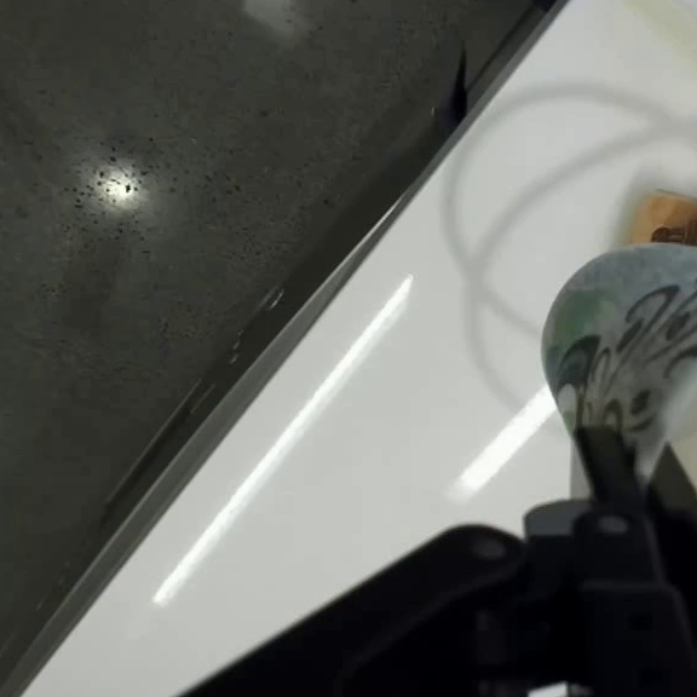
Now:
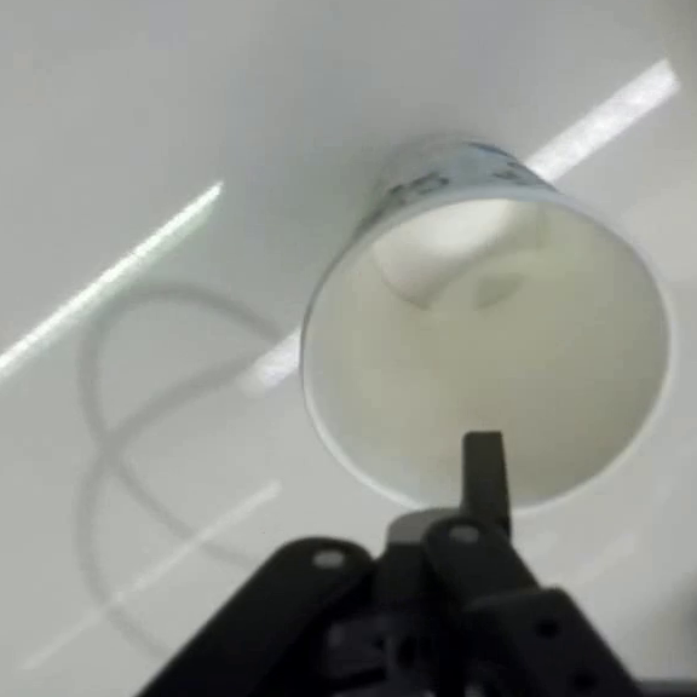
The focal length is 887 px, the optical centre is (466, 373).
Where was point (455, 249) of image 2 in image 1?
hidden
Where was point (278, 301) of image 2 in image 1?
hidden
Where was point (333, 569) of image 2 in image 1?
on the gripper
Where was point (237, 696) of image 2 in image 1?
on the gripper
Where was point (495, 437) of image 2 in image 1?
on the gripper
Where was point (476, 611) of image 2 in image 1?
on the gripper
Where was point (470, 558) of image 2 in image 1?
on the gripper
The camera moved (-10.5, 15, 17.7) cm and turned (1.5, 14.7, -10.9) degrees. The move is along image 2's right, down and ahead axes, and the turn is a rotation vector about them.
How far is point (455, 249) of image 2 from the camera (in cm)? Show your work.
Match in image 1: hidden, so can't triangulate
Depth by eye ≈ 31.7 cm
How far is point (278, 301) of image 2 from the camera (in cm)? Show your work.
Match in image 1: hidden, so can't triangulate
Depth by eye ≈ 31.7 cm
